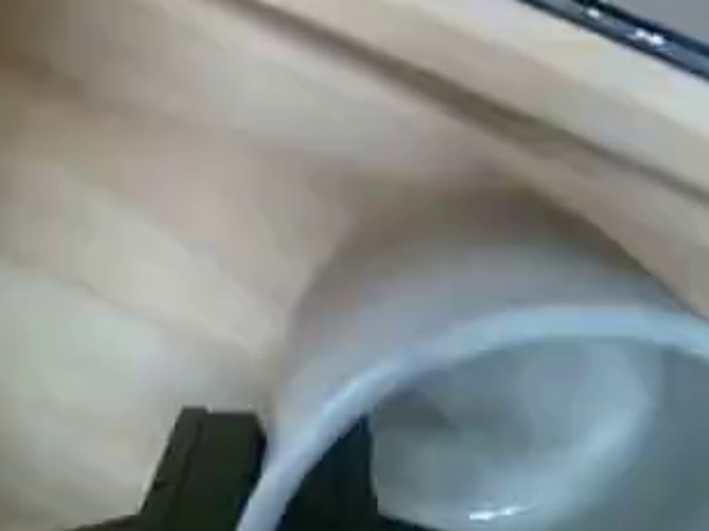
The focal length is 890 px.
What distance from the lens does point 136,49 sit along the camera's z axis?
0.735 ft

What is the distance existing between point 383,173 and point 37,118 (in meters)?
0.094

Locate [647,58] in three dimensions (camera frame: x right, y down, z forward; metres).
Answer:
(0.042, -0.030, 0.125)

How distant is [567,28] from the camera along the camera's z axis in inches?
4.93

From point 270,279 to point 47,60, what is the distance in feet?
0.271

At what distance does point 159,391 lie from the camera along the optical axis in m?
0.252

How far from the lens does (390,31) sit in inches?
5.08

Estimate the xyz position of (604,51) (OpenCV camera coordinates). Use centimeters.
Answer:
(3.5, -3.0, 12.4)

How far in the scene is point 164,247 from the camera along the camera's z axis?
23.9 centimetres

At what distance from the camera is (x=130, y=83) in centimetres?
22.7

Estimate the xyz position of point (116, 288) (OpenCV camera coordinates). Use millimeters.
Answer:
(-66, 6, 245)

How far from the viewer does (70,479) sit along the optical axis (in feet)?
0.873

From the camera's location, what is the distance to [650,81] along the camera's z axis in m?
0.124

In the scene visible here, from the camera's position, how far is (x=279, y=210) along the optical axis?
0.756 feet
